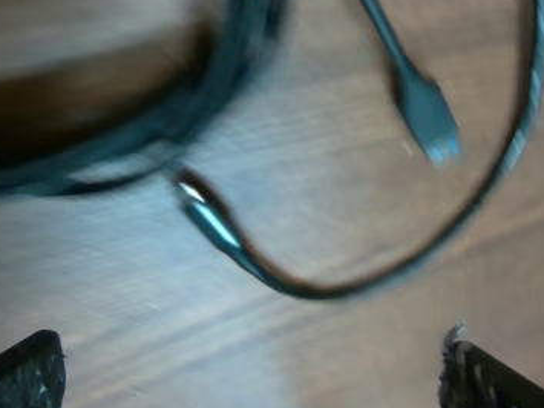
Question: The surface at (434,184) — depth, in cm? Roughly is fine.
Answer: about 20 cm

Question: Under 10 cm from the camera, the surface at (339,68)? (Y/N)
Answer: N

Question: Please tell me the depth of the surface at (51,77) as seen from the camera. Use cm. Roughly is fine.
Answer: about 13 cm

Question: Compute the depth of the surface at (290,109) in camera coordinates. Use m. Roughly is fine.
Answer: about 0.16 m

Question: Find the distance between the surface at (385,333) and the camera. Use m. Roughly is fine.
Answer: about 0.25 m

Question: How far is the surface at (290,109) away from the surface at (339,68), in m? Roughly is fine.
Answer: about 0.02 m

